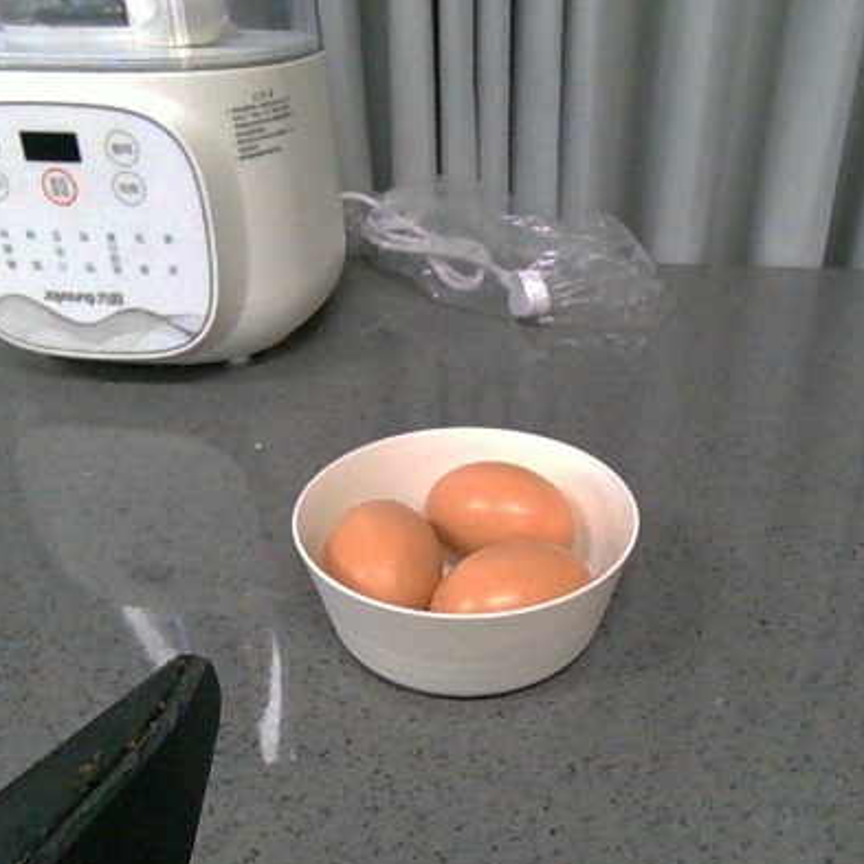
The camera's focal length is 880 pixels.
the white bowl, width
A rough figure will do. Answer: 4 inches.
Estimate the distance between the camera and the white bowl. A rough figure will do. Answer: 10 inches.
